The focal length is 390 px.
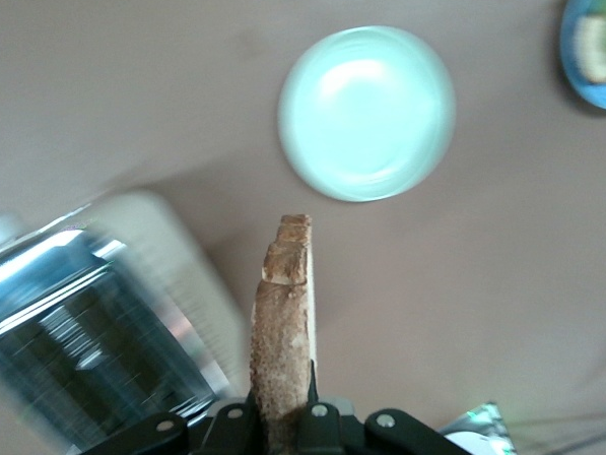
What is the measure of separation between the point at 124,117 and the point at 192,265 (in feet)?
0.611

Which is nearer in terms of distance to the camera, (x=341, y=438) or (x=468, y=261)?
(x=341, y=438)

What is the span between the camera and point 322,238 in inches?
20.54

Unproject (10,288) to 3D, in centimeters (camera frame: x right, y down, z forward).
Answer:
(-22.3, 4.7, 30.3)

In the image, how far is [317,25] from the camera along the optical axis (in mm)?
455

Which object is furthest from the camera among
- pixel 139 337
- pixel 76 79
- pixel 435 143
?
pixel 435 143

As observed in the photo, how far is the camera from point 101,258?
30.9 centimetres

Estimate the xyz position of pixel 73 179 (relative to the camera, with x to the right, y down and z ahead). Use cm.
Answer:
(-26.7, -5.6, 46.2)

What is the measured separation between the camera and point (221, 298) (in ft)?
1.582

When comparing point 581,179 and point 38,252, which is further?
point 581,179

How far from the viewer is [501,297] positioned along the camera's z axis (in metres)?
0.582

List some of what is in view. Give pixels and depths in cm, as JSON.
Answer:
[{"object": "toaster", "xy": [77, 329], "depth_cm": 32.2}, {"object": "mint-green plate", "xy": [368, 112], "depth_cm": 48.0}]

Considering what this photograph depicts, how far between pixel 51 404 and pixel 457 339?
51.8 cm

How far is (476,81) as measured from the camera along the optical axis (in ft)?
1.627

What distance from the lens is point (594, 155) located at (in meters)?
0.544

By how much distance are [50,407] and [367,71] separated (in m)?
0.465

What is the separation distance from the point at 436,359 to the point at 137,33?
589 millimetres

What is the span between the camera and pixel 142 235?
0.369 m
